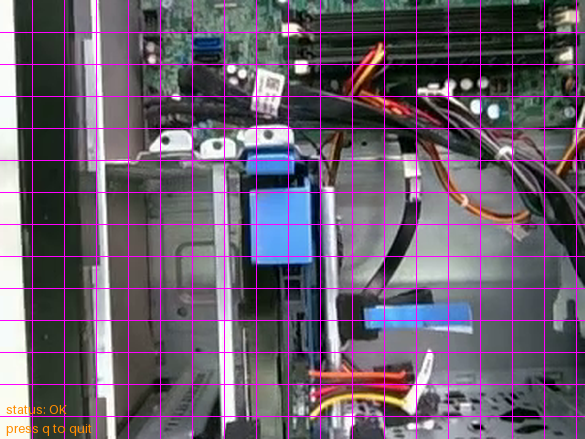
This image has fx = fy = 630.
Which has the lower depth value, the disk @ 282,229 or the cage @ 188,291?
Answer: The disk.
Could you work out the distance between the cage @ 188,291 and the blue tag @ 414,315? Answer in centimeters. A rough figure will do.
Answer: 21 centimetres.
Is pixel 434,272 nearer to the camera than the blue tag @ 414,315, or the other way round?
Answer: The blue tag @ 414,315.
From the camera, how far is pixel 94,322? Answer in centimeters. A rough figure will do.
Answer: 21 centimetres.
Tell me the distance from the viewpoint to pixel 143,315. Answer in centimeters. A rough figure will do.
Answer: 35 centimetres.
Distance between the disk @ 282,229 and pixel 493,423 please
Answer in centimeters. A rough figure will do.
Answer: 17 centimetres.
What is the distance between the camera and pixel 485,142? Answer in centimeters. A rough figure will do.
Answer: 29 centimetres.
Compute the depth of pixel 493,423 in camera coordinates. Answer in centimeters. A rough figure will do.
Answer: 32 centimetres.
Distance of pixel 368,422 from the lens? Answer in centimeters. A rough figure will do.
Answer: 16 centimetres.
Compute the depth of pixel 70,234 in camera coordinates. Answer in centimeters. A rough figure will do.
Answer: 20 centimetres.
